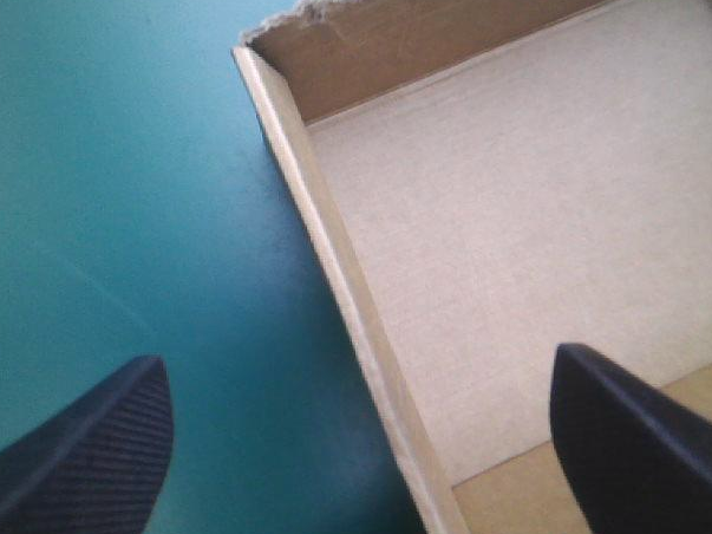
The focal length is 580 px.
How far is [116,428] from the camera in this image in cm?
9.7

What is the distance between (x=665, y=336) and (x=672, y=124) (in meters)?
0.098

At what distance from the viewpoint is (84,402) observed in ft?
0.321

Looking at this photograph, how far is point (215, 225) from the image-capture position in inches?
10.28

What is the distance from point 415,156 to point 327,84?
6.3 centimetres

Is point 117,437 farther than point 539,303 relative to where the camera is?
No

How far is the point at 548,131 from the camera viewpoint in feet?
0.878

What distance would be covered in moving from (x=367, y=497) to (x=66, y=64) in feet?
0.763

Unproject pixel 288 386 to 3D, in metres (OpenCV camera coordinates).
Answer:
(-0.030, 0.053, 0.263)

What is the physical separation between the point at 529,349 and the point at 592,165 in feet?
0.292

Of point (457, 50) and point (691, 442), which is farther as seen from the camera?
point (457, 50)

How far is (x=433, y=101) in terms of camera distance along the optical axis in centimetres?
26.4

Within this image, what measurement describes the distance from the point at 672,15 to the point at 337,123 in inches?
6.53

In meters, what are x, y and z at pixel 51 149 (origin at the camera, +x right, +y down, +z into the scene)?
(-0.134, -0.052, 0.256)

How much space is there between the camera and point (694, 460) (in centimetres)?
7.6

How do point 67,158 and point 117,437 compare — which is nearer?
point 117,437

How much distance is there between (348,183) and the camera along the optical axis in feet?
0.857

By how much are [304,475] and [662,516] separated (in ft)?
0.654

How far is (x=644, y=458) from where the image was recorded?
0.087 m

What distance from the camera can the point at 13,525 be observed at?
70 millimetres

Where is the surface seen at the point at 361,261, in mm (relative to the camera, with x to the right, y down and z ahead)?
(3, -2, 261)
